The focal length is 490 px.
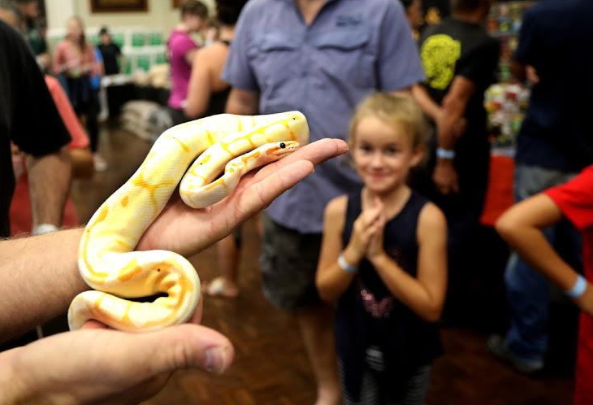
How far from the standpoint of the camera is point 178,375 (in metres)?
2.30

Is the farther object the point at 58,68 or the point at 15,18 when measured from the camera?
the point at 58,68

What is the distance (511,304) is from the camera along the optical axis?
2377 millimetres

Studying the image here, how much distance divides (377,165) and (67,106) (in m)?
1.41

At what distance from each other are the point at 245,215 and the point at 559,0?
1.93 metres

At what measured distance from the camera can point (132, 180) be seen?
93 cm

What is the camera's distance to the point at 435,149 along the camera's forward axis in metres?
2.66

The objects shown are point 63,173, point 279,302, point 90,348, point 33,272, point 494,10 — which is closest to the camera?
point 90,348

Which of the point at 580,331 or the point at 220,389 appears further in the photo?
the point at 220,389

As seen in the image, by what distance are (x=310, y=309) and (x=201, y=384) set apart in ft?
2.33

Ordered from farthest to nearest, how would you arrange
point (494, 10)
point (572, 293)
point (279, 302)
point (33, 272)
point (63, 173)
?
point (494, 10) > point (279, 302) > point (63, 173) > point (572, 293) > point (33, 272)

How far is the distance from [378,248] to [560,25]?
1.41 m

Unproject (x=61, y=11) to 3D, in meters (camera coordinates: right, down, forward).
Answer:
(-5.07, -4.10, 10.47)

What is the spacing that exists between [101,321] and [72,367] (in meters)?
0.14

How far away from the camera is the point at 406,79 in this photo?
5.70 feet

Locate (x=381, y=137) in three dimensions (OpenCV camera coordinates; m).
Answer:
(0.26, -0.20, 1.51)

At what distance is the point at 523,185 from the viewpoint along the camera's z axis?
90.1 inches

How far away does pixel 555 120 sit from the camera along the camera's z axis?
2.14 m

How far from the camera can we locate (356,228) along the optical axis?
1.41 m

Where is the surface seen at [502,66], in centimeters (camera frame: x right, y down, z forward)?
(161, -106, 379)

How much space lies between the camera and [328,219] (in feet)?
5.29

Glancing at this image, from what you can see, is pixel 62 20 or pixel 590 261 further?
pixel 62 20

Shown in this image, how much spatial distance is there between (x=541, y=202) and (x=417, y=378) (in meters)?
0.65
